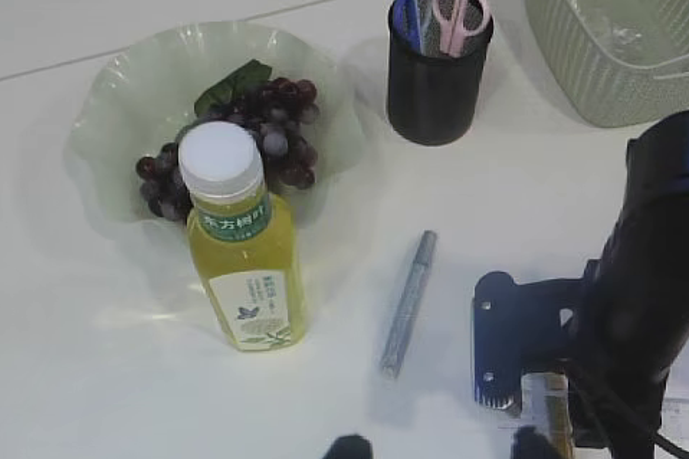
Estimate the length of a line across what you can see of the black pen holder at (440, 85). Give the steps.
Physical span ≈ 7.5 cm
Edge pixels: (389, 63), (484, 65)
Span in pixels = sqrt((484 - 389)^2 + (65 - 63)^2) = 95 px
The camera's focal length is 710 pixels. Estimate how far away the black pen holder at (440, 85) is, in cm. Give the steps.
Distance = focal length * physical span / span in pixels = 710 * 7.5 / 95 = 56.1 cm
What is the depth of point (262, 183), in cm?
38.3
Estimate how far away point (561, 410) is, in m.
0.522
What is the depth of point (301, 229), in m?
0.574
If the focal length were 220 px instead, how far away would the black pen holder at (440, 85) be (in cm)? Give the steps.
Distance = focal length * physical span / span in pixels = 220 * 7.5 / 95 = 17.4 cm
